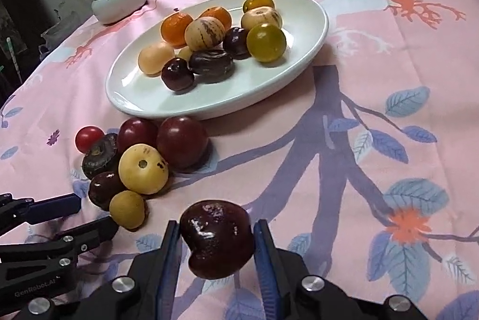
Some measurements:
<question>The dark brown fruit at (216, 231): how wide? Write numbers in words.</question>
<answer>three centimetres</answer>
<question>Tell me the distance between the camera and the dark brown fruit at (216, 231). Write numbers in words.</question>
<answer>twelve centimetres</answer>
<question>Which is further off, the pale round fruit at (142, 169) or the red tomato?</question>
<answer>the red tomato</answer>
